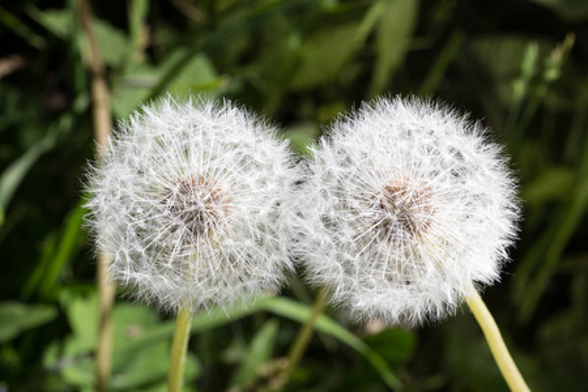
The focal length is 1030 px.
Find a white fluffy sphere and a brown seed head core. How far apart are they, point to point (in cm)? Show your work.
White fluffy sphere: pixel (405, 211), depth ≈ 20.8 cm
Brown seed head core: pixel (196, 205), depth ≈ 20.5 cm
Gap in the image plane ≈ 4.2 cm
Depth gap = 20.8 - 20.5 = 0.3 cm
Distance = sqrt(gap in the image plane^2 + depth gap^2) = sqrt(4.2^2 + 0.3^2) = 4.2 cm
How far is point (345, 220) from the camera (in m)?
0.21
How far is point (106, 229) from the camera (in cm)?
20.7
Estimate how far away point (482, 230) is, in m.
0.21
